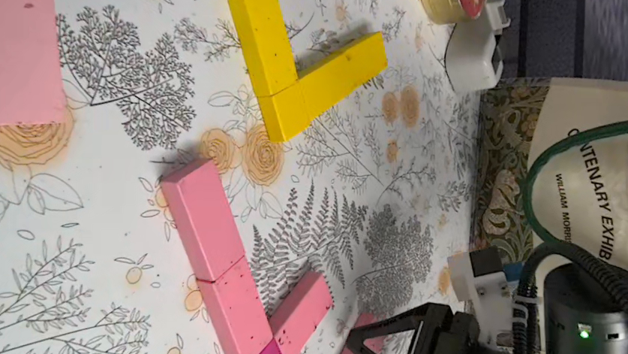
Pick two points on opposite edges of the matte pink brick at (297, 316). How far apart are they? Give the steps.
Real size ≈ 5.5 cm
Endpoints: (279, 345), (323, 278)
Size in pixels = √((323 - 279)² + (345 - 278)²) = 80 px
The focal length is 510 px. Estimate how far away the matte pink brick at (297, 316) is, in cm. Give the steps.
Distance from the camera = focal length · real size / size in pixels = 510 · 5.5 / 80 = 35.1 cm
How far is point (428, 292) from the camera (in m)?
0.558
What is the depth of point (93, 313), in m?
0.246
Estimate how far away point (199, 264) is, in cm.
28.8
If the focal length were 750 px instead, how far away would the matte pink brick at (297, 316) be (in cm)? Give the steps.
Distance from the camera = focal length · real size / size in pixels = 750 · 5.5 / 80 = 51.6 cm
